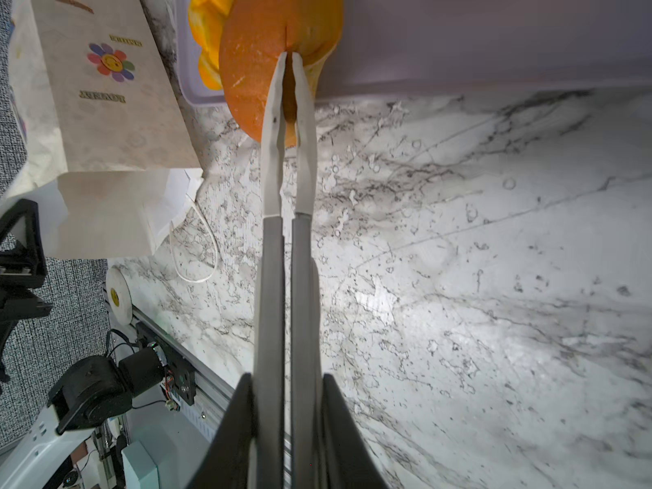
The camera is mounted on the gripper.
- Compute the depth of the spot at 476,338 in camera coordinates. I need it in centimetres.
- 18.6 centimetres
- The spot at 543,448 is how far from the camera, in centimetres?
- 18.0 centimetres
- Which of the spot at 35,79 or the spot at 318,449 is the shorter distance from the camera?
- the spot at 318,449
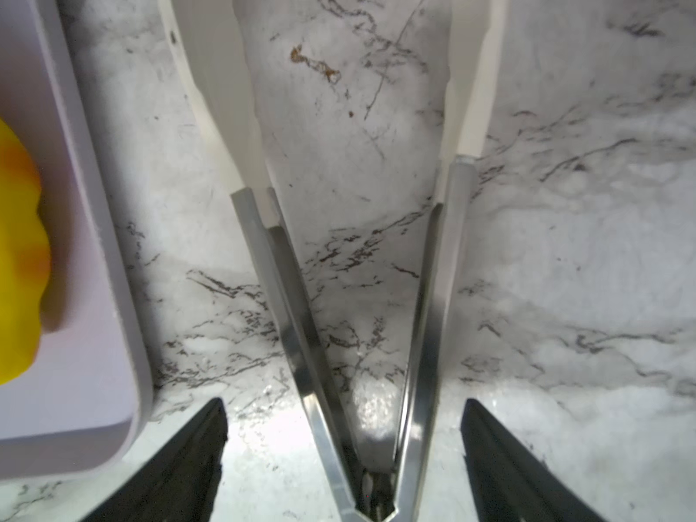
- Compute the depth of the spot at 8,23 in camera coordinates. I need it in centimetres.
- 10.6 centimetres
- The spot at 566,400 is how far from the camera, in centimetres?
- 10.8 centimetres
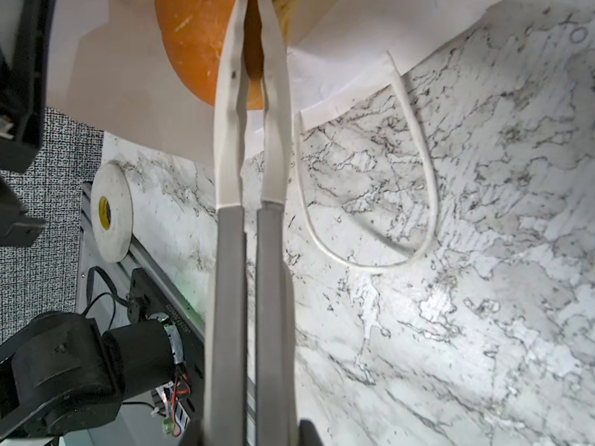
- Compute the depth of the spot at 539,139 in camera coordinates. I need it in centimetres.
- 16.3 centimetres
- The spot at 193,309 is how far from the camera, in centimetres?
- 35.8 centimetres
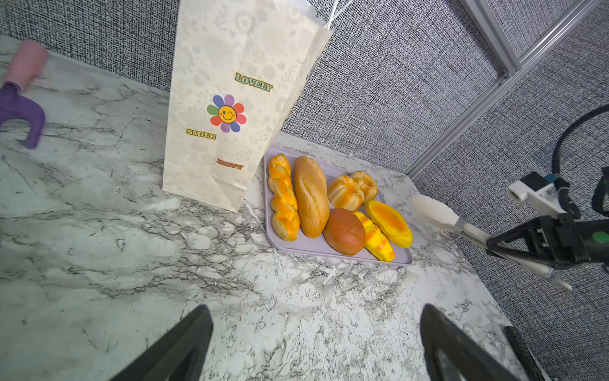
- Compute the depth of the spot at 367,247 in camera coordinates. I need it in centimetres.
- 46.0 centimetres
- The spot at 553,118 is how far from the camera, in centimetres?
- 64.4 centimetres
